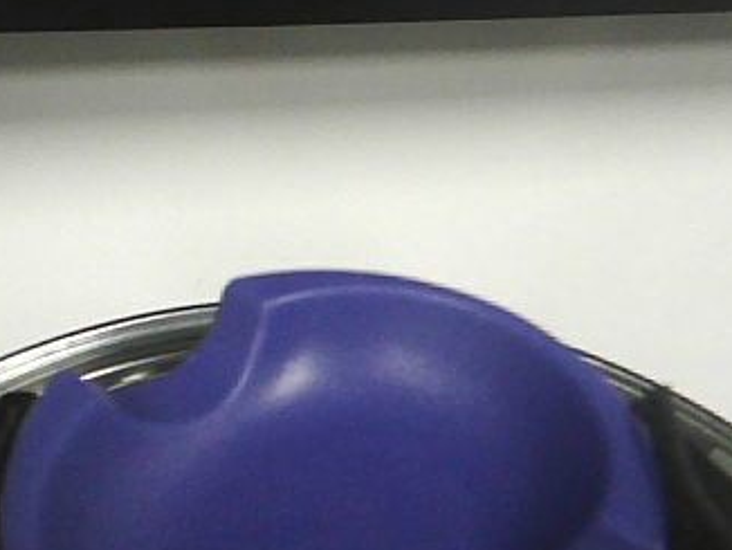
The spot at pixel (225, 93) lies at roughly forty-one centimetres from the camera.
The spot at pixel (398, 5) lies at roughly thirty-five centimetres from the camera.
The spot at pixel (218, 286) lies at roughly forty-four centimetres from the camera.
The spot at pixel (270, 535) lies at roughly eleven centimetres from the camera.
The spot at pixel (555, 472) lies at roughly eleven centimetres from the camera.
The spot at pixel (308, 418) lies at roughly eleven centimetres from the camera.
The Euclidean distance from the spot at pixel (589, 313) to the spot at pixel (398, 5) measures twenty centimetres.
The straight-line distance between the spot at pixel (218, 286) and the spot at pixel (308, 418) is thirty-three centimetres.
